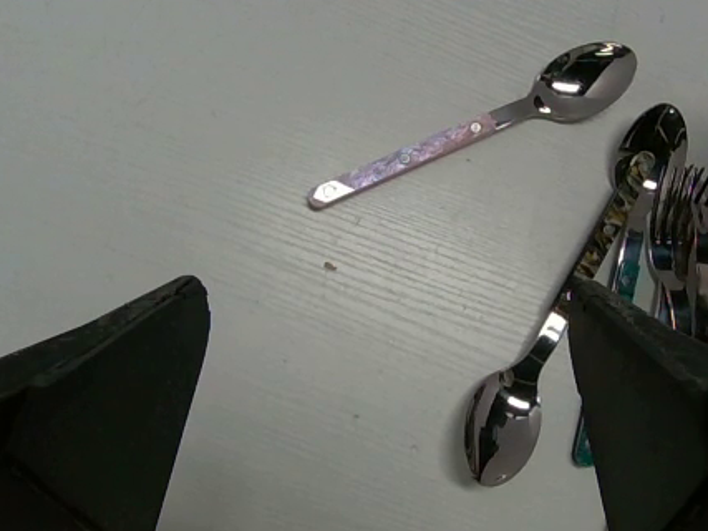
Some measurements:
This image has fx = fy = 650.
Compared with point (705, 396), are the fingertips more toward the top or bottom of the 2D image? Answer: top
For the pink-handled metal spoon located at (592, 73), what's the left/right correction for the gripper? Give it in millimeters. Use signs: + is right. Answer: +109
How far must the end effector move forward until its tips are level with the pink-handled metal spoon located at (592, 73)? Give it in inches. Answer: 8.7
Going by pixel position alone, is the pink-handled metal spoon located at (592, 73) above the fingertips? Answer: yes
